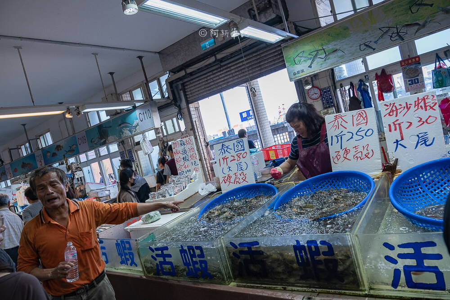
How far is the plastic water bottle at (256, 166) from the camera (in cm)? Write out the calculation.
Opposite edges: (253, 155), (259, 180)
Real size ≈ 28.5 cm
Size in the image = sqrt((259 - 253)^2 + (180 - 155)^2) = 26 px
Focal length ≈ 290 px
Distance from the camera = focal length * real size / size in the image = 290 * 28.5 / 26 = 317.9 cm
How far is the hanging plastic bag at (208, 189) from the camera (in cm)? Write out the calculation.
Opposite edges: (198, 189), (216, 189)
Real size ≈ 20.4 cm
Size in the image = 216 - 198 = 18 px
Distance from the camera = focal length * real size / size in the image = 290 * 20.4 / 18 = 328.7 cm
